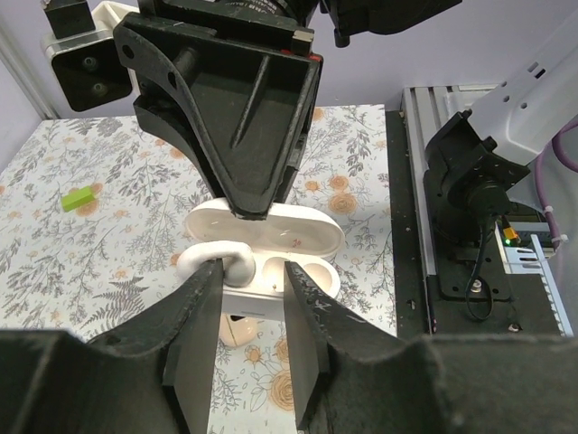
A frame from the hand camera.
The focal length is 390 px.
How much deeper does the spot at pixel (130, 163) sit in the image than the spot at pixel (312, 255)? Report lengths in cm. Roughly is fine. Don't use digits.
Fifty centimetres.
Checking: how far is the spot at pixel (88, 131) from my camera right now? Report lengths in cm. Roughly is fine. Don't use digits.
Seventy-four centimetres.
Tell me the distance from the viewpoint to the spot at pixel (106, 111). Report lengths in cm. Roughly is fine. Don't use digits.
Seventy-nine centimetres.
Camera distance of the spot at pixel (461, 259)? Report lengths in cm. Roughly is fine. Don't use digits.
Forty-six centimetres.
